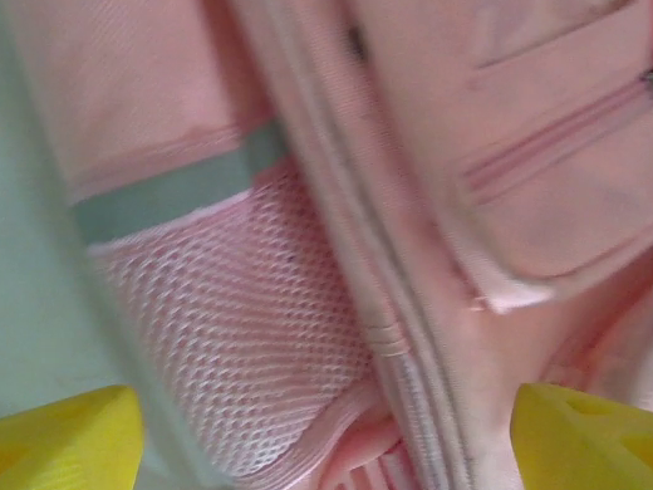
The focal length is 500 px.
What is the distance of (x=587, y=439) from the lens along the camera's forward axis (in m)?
0.071

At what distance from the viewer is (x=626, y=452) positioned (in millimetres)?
67

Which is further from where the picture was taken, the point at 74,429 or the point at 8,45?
the point at 8,45

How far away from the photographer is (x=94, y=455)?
0.256 ft

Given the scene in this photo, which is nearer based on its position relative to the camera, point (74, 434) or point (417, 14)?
point (74, 434)

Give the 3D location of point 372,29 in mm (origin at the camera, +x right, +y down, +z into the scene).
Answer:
(11, -51, 114)

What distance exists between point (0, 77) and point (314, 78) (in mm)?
94

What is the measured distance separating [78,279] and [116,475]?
7.9 cm

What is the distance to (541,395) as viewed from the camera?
0.278ft

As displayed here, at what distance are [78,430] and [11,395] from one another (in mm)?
87

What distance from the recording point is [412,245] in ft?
0.402

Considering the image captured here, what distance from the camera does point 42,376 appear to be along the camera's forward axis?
5.72 inches

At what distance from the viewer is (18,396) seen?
0.468 feet

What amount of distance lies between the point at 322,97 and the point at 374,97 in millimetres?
14

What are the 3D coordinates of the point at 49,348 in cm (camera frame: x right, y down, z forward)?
(-8.2, 3.1, 14.6)

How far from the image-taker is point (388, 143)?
11.9cm

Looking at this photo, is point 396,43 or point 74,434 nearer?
point 74,434
